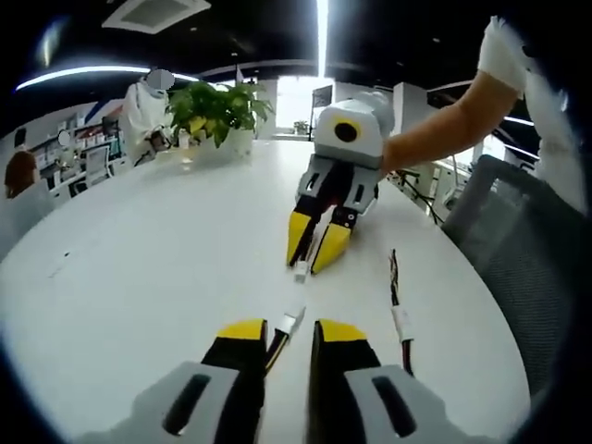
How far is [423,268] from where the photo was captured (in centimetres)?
18.1

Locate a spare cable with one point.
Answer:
(400, 319)

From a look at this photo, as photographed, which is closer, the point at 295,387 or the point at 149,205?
the point at 295,387

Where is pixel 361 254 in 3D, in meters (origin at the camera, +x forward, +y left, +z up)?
(0.203, -0.072, -0.027)

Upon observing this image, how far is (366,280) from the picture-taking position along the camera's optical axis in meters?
0.168

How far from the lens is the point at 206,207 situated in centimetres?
29.2

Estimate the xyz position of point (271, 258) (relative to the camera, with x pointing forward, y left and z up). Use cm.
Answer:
(19.2, 2.3, -2.9)

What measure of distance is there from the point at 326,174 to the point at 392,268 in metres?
0.122

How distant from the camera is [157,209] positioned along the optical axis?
0.283 metres

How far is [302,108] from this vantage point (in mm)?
4263

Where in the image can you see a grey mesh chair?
(518, 268)

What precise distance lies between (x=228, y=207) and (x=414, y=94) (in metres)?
5.396

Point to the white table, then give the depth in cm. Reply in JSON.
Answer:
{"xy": [139, 250], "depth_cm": 18.1}

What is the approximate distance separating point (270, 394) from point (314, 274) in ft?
0.364

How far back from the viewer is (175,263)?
17.2 cm

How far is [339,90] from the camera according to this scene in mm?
4070

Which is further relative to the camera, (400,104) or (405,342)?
(400,104)

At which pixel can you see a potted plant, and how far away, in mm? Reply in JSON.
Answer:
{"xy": [217, 111], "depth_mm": 483}

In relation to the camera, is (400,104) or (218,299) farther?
(400,104)

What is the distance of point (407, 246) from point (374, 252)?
2.25 inches

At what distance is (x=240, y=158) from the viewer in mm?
608
